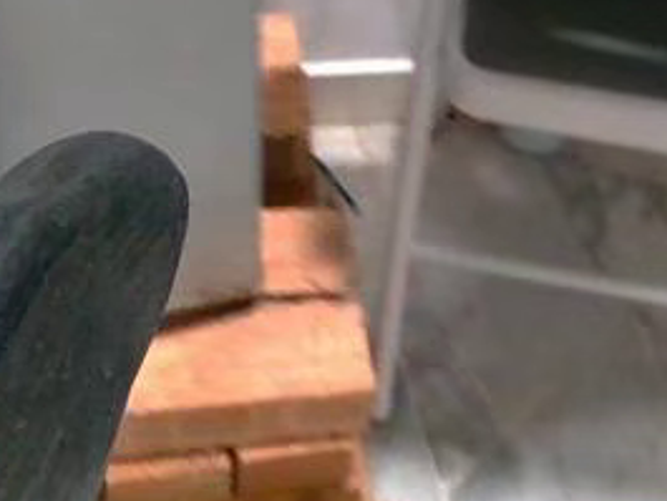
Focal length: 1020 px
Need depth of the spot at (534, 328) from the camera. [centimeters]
Close to 100.7 cm.
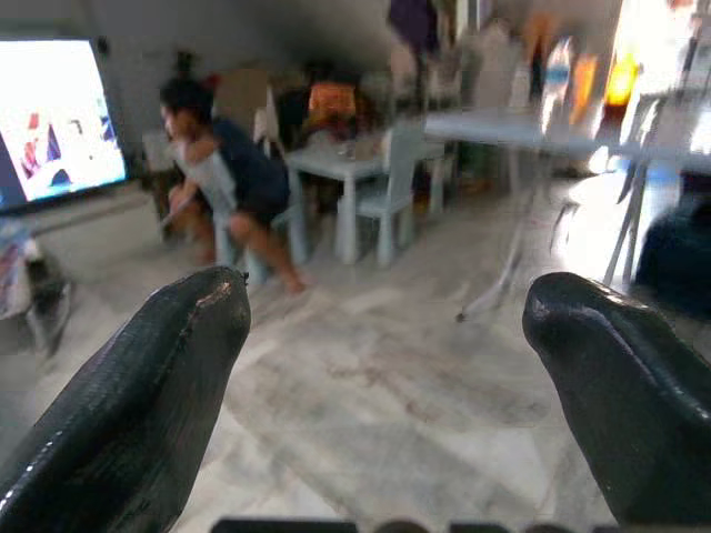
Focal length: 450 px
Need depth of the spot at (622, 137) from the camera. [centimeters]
Close to 118.8 cm.
